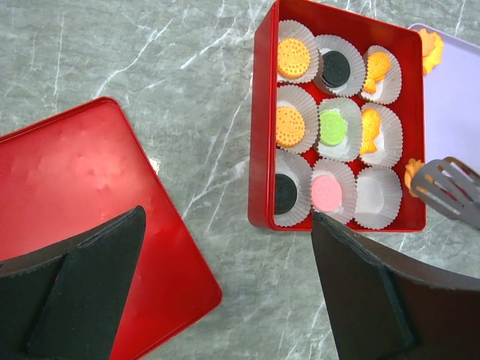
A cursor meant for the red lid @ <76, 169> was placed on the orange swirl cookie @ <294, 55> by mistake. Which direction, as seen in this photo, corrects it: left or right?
Left.
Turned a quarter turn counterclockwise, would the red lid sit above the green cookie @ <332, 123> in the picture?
No.
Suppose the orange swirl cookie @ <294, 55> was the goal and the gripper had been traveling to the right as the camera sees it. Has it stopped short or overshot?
Stopped short.
